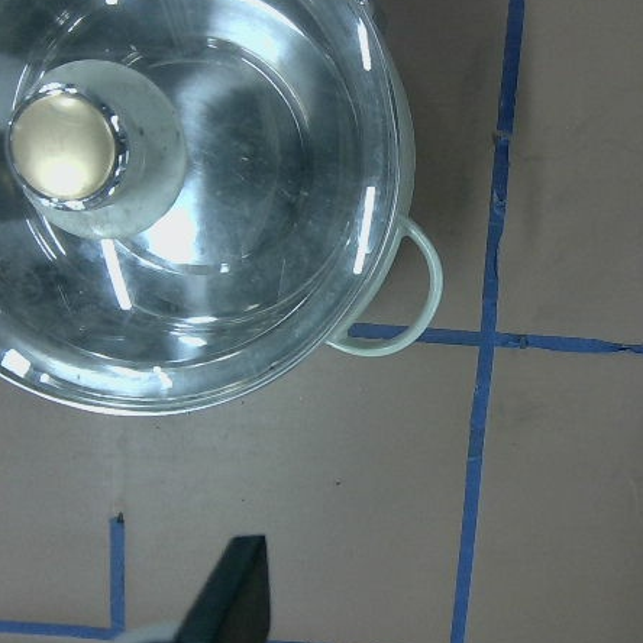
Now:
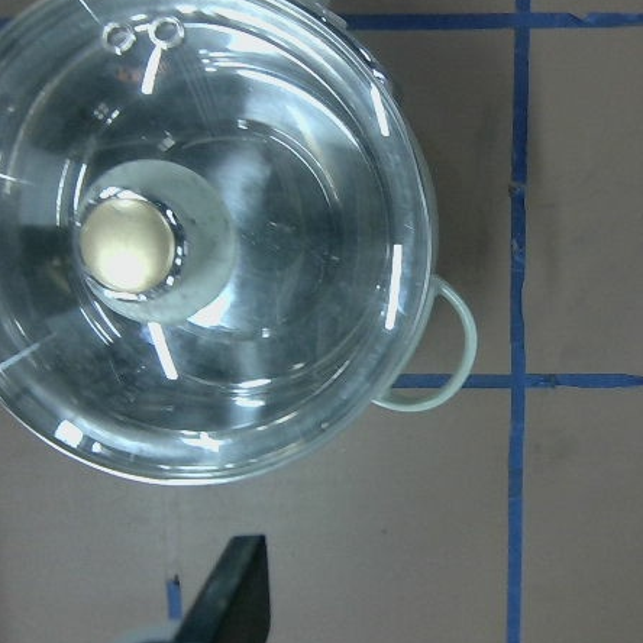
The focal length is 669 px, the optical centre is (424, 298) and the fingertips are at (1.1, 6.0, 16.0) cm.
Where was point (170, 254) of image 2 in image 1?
[110, 162]
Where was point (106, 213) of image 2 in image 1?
[42, 110]
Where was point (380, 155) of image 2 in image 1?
[352, 79]
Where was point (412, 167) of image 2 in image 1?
[386, 95]
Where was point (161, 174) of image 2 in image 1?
[109, 76]
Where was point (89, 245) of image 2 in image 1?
[21, 144]
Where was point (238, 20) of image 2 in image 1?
out of view
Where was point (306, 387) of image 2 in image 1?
[261, 324]
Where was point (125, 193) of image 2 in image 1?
[65, 91]
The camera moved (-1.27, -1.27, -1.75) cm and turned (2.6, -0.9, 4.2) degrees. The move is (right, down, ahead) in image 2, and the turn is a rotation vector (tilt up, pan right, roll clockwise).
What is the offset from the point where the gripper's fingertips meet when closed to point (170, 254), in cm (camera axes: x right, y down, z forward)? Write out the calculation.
Match in image 1: (110, 162)
Lens distortion: small
Without the rotation = (110, 162) rotated by (-2.6, 0.9, -4.2) degrees = (117, 217)
Shift in x = 117 - 170 = -53 px
Pixels from centre = 117 - 424 = -307 px
Depth = (focal length · move right - pixels from centre · move ahead) / shift = (669 · (-1.27) - (-307) · (-1.75)) / (-53) = (-849.63 - 537.25) / (-53) = -1386.88 / (-53) = 26.2 cm
Right of the camera = (x - centre x) · depth / focal length = (170 - 424) · 26.2 / 669 = -9.9 cm
Down from the camera = (y - centre y) · depth / focal length = (254 - 298) · 26.2 / 669 = -1.7 cm
Offset = (right, down, depth) - fingertips = (-9.9, -1.7, 26.2) - (1.1, 6.0, 16.0) = (-11.0, -7.7, 10.2) cm
Would the fingertips close on that exact spot? no
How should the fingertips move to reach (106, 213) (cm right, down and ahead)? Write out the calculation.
Match in image 1: (42, 110)
Lens distortion: small
Without the rotation = (42, 110) rotated by (-2.6, 0.9, -4.2) degrees = (48, 171)
Shift in x = 48 - 106 = -58 px
Pixels from centre = 48 - 424 = -376 px
Depth = (focal length · move right - pixels from centre · move ahead) / shift = (669 · (-1.27) - (-376) · (-1.75)) / (-58) = (-849.63 - 658) / (-58) = -1507.63 / (-58) = 26.0 cm
Right of the camera = (x - centre x) · depth / focal length = (106 - 424) · 26.0 / 669 = -12.4 cm
Down from the camera = (y - centre y) · depth / focal length = (213 - 298) · 26.0 / 669 = -3.3 cm
Offset = (right, down, depth) - fingertips = (-12.4, -3.3, 26.0) - (1.1, 6.0, 16.0) = (-13.5, -9.3, 10.0) cm
Would the fingertips close on that exact spot? no
